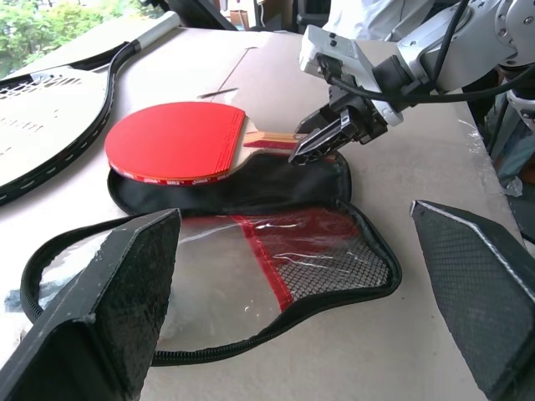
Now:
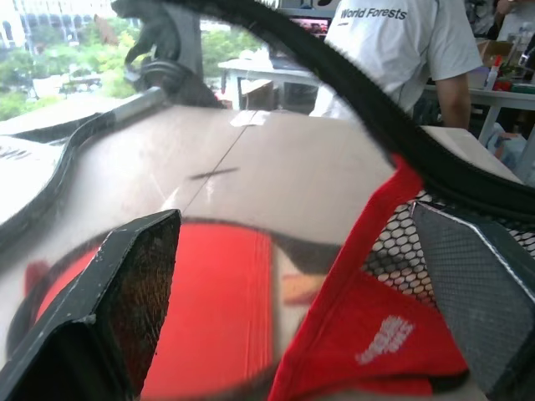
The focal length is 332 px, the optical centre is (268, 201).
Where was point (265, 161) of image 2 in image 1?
[258, 81]
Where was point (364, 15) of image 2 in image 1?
out of view
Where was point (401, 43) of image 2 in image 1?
out of view
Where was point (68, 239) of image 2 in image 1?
hidden
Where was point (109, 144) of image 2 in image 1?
[139, 68]
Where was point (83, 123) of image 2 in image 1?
[117, 51]
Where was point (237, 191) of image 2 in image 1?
[233, 105]
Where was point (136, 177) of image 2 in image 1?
[162, 96]
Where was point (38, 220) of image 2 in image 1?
[102, 127]
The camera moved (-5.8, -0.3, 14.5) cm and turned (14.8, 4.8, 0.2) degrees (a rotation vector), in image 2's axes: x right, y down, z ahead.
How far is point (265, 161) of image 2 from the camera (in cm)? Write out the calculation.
Same point in image 1: (258, 81)
Lens distortion: small
Without the rotation = (258, 81) rotated by (-14.8, -4.8, -0.2) degrees = (231, 171)
Disparity in x = 231 - 265 = -34 px
Pixels from centre = 231 - 268 = -37 px
Depth = (focal length * move right - pixels from centre * move ahead) / disparity = (332 * (-5.8) - (-37) * 14.5) / (-34) = (-1925.6 - (-536.5)) / (-34) = -1389.1 / (-34) = 40.9 cm
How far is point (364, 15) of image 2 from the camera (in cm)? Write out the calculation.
Same point in image 1: out of view, so can't triangulate
Estimated depth ≈ 88.4 cm
